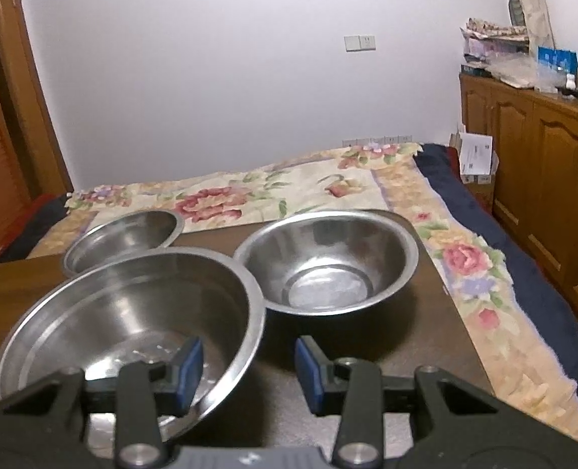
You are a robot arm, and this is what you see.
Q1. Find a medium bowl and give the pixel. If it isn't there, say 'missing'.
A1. (327, 263)

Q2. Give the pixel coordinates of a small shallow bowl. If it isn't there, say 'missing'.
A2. (124, 235)

